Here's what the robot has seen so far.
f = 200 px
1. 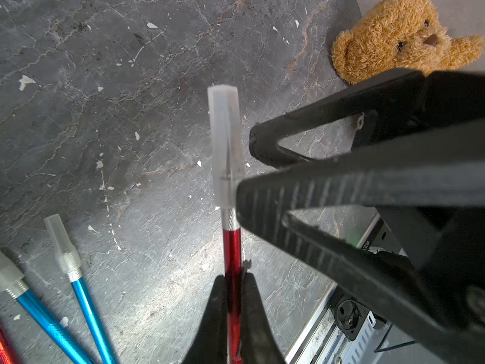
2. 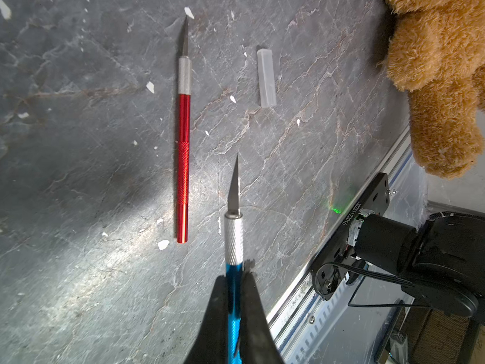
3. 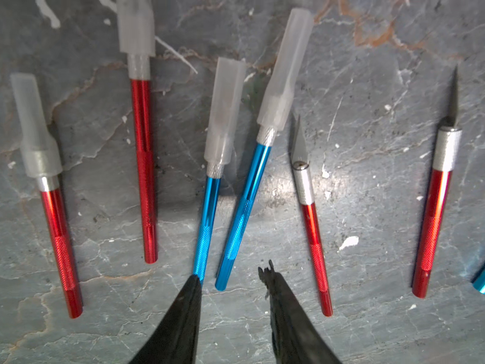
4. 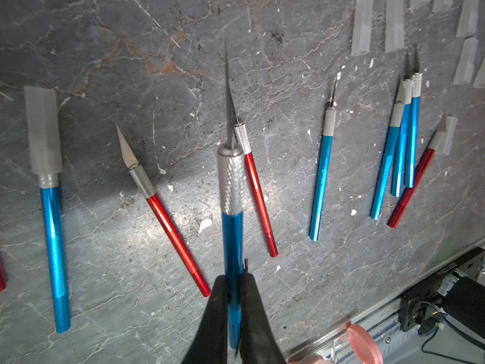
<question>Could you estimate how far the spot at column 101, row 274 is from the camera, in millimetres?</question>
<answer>approx. 136 mm</answer>
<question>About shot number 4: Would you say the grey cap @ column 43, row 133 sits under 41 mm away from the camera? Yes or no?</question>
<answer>no</answer>
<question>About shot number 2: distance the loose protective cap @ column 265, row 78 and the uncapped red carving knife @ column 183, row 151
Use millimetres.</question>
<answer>approx. 82 mm</answer>
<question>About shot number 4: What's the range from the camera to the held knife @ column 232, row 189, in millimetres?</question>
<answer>approx. 69 mm</answer>
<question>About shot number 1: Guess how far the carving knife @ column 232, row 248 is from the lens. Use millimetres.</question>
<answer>approx. 73 mm</answer>
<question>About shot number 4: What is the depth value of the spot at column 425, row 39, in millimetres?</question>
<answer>approx. 189 mm</answer>
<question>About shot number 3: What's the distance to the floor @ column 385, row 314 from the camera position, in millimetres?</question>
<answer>approx. 166 mm</answer>
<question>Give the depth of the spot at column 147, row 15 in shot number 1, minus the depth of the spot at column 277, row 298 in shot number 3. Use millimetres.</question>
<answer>100 mm</answer>
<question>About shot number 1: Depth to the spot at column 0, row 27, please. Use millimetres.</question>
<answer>approx. 133 mm</answer>
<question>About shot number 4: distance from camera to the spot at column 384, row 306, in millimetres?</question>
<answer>approx. 303 mm</answer>
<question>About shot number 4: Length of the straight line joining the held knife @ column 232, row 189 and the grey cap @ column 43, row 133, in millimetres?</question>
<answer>approx. 99 mm</answer>
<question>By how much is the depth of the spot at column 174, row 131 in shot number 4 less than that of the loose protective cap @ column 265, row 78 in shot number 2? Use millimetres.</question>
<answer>26 mm</answer>
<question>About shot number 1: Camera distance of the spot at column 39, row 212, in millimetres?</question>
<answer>approx. 143 mm</answer>
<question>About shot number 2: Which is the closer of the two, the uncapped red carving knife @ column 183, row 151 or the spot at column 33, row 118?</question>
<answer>the spot at column 33, row 118</answer>
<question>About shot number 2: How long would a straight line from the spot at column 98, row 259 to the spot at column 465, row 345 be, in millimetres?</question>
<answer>approx. 1409 mm</answer>
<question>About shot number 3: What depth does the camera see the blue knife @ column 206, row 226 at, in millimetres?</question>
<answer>approx. 110 mm</answer>
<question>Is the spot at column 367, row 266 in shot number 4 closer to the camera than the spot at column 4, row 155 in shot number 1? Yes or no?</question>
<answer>no</answer>
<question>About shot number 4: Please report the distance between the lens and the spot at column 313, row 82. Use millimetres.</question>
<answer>approx. 157 mm</answer>
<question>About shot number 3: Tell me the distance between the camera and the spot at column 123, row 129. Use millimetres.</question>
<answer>approx. 93 mm</answer>
